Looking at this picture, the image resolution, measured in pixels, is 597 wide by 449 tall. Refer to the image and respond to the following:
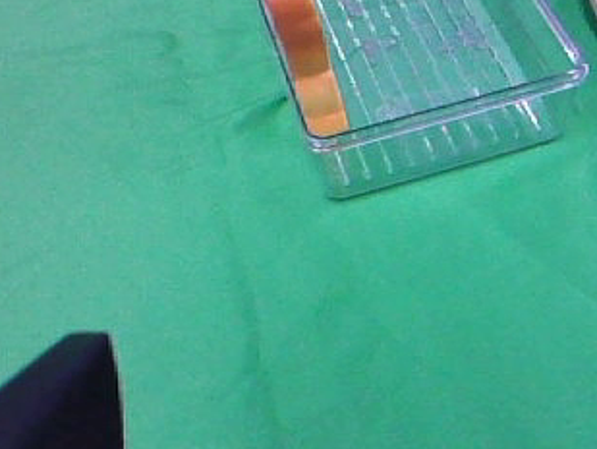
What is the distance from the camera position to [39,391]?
103mm

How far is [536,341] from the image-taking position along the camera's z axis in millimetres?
393

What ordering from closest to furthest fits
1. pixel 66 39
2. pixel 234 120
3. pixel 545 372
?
1. pixel 545 372
2. pixel 234 120
3. pixel 66 39

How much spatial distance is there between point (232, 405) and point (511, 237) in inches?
5.58

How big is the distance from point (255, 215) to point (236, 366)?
0.077 metres

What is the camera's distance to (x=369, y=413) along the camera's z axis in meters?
0.385

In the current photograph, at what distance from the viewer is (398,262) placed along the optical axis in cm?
42.4

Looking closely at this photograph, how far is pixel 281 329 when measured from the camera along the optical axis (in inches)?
16.20

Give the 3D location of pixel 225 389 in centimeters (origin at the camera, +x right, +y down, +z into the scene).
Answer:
(-2.9, 6.6, 39.8)

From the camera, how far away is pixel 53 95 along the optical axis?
0.510m

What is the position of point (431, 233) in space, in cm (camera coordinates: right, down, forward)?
(6.1, 0.4, 43.1)

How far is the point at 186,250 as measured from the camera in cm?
44.1

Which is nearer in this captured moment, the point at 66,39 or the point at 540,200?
the point at 540,200

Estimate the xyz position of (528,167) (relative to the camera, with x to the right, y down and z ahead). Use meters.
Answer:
(0.110, -0.027, 0.447)

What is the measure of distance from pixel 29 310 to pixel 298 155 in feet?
0.459

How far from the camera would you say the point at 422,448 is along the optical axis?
373mm

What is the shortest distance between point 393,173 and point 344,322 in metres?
0.079

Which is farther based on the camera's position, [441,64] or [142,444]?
[441,64]

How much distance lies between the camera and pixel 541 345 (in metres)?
0.393

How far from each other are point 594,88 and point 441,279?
140 mm

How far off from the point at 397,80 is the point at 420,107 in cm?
2.3

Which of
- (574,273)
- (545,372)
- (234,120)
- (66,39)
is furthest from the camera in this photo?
(66,39)

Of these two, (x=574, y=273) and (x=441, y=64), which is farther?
(x=441, y=64)
